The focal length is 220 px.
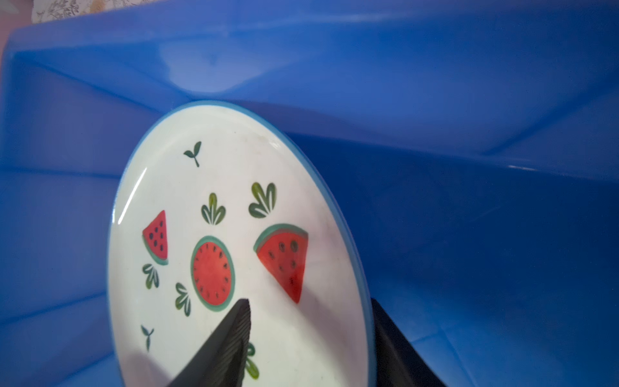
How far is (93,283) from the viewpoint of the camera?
17.7cm

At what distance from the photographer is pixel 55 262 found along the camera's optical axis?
155 millimetres

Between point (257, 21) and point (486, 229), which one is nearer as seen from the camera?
point (257, 21)

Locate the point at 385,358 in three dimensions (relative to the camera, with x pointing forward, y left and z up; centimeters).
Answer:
(7.0, -2.6, -5.1)

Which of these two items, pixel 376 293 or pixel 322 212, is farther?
pixel 376 293

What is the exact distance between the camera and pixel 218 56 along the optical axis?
7.1 cm

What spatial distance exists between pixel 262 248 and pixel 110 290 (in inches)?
6.19

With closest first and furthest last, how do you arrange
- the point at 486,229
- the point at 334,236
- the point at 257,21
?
the point at 257,21 → the point at 334,236 → the point at 486,229

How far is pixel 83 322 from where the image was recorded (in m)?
0.176

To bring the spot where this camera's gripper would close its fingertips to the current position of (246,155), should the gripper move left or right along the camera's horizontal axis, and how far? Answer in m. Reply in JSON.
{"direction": "left", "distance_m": 0.029}

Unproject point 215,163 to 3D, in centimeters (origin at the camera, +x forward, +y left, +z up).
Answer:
(12.4, 5.1, 1.4)

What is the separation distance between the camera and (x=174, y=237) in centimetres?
14.8

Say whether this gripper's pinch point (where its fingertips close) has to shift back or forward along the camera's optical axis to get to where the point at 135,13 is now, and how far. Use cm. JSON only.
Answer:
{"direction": "back", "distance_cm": 2.4}

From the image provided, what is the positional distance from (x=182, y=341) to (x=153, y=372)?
4.2cm

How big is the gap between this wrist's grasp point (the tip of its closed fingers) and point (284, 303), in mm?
15

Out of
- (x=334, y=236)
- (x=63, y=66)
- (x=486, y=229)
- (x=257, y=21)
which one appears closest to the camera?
(x=257, y=21)

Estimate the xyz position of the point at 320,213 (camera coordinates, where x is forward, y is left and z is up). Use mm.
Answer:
(88, -6, -9)

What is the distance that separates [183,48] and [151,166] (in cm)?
11.3

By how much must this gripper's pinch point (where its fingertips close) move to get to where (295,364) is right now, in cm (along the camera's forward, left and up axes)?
(0.7, 0.4, -2.7)

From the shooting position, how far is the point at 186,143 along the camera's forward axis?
0.444ft

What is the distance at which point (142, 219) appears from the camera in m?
0.164

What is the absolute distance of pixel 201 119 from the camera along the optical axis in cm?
12.2

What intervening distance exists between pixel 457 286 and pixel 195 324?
0.154 metres

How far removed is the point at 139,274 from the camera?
0.167m

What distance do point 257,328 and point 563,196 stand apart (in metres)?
0.154

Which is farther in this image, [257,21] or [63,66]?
[63,66]

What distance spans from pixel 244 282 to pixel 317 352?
49 mm
